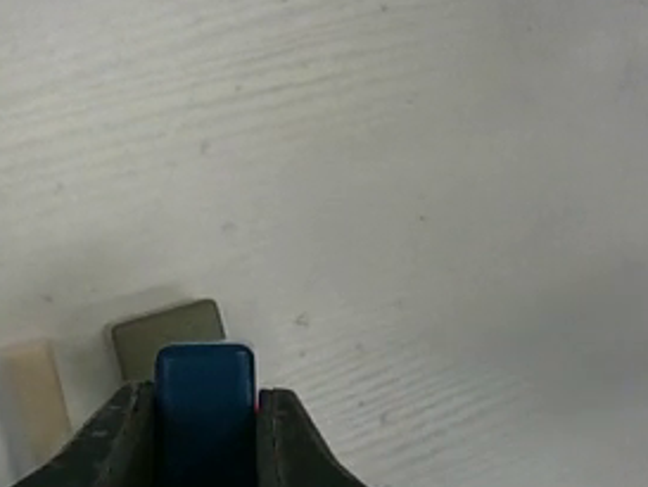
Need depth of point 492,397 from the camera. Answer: Point 492,397 sits about 11.7 inches away.
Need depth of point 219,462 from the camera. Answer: Point 219,462 sits about 5.4 inches away.
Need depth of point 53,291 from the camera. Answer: Point 53,291 sits about 10.2 inches away.
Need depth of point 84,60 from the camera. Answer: Point 84,60 sits about 10.5 inches away.
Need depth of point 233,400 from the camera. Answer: Point 233,400 sits about 5.5 inches away.
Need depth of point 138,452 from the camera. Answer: Point 138,452 sits about 4.9 inches away.
